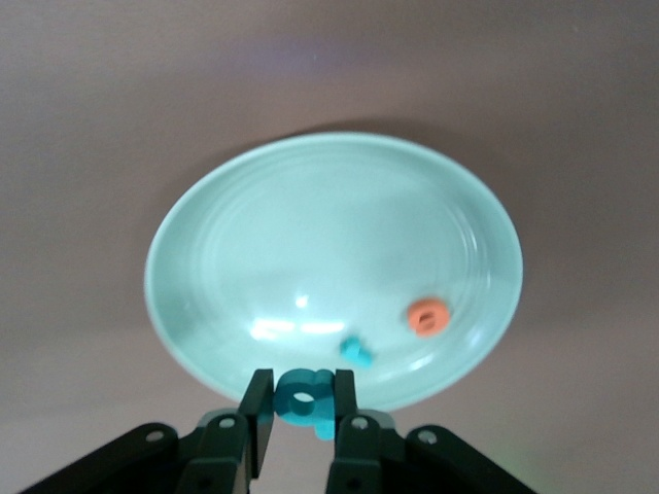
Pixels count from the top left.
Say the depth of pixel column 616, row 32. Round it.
Pixel column 616, row 32 sits about 16 cm away.
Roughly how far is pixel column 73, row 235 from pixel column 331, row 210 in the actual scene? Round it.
14 cm or so.
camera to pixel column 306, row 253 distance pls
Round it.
Roughly 22 cm.
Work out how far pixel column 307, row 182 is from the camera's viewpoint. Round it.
Roughly 19 cm.
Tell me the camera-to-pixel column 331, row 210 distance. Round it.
Depth: 20 cm.
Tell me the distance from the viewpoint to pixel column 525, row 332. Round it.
It's about 26 cm away.
